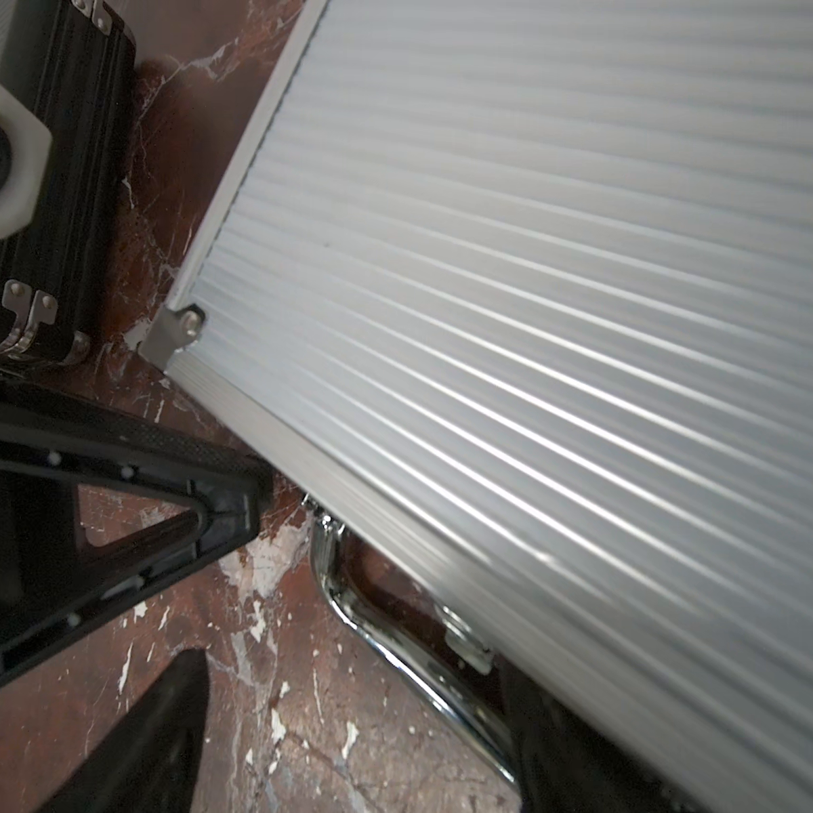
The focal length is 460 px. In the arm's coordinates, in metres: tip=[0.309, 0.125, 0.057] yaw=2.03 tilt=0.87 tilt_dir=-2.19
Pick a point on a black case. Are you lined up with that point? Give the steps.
Black case: at (55, 49)
Going straight down, the gripper lands at: (434, 633)
Offset right in the picture ≈ -0.175 m
Offset up in the picture ≈ 0.256 m
Picture right, in the arm's axes = (cos(yaw), sin(yaw)) = (cos(2.03), sin(2.03)) = (-0.443, 0.896)
Picture up, in the arm's axes = (-sin(yaw), cos(yaw)) = (-0.896, -0.443)
Move = offset right × picture right + offset up × picture up = -0.175 × (-0.443, 0.896) + 0.256 × (-0.896, -0.443) = (-0.152, -0.270) m
Target = tip + move = (0.309, 0.125) + (-0.152, -0.270) = (0.157, -0.145) m
Distance to move = √((-0.152)² + (-0.270)²) = 0.310 m
Lined up (within 0.02 m)? 0.310 ≥ 0.02, so no
